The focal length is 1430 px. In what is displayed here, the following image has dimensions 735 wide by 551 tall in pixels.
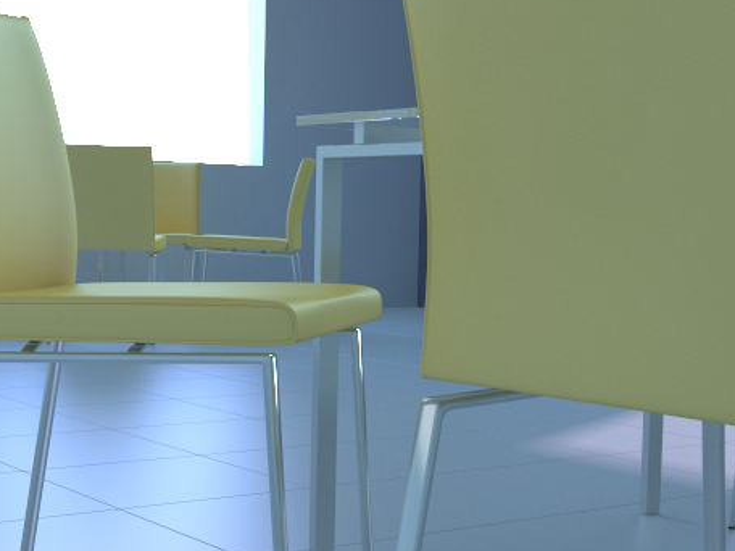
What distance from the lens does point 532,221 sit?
3.43ft

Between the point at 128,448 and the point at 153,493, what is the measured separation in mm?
470

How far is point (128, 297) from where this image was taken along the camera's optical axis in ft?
4.62

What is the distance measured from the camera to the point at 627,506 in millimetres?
2323

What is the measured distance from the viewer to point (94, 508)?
88.1 inches

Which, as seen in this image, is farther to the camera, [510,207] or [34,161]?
[34,161]

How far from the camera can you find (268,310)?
1364 millimetres

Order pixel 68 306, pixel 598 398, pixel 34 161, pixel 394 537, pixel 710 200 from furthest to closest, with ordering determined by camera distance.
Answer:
pixel 394 537
pixel 34 161
pixel 68 306
pixel 598 398
pixel 710 200

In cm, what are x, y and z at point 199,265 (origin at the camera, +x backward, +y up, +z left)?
(-652, 5, 76)

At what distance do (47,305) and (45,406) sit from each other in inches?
16.1

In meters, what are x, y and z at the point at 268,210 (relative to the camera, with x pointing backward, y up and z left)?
(-7.12, 0.32, 0.49)

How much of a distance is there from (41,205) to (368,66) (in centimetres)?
581

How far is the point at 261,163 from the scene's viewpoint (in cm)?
710

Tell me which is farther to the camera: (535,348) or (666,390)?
(535,348)

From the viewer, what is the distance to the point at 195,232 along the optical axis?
6.48 m

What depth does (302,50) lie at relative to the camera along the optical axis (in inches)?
283

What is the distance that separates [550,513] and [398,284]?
17.6 feet

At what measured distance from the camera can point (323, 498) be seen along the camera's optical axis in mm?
1889

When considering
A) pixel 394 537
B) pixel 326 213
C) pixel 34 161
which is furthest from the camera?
pixel 394 537

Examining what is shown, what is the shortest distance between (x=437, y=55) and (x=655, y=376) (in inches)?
12.4

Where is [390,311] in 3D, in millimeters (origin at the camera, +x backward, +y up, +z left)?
(-7243, -185, -120)

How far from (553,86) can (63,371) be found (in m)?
3.35

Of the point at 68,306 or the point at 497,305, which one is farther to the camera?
the point at 68,306
